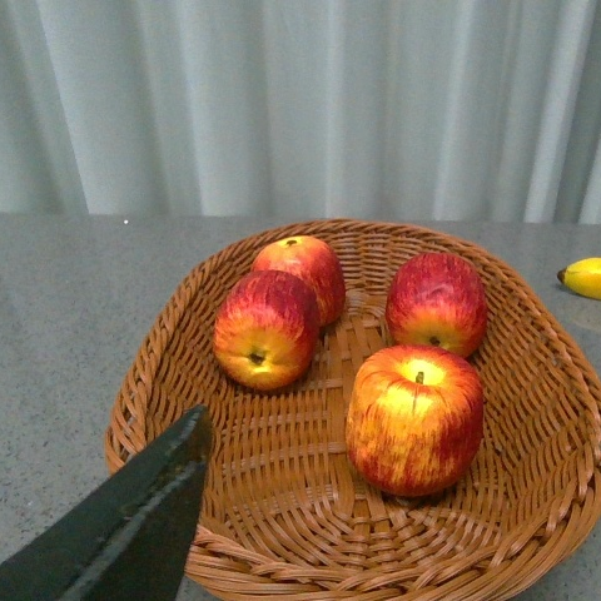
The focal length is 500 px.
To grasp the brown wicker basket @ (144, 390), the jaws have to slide left.
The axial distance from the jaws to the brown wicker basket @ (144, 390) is 0.111m.
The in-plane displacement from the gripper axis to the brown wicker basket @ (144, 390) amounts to 0.110m to the left and 0.085m down.
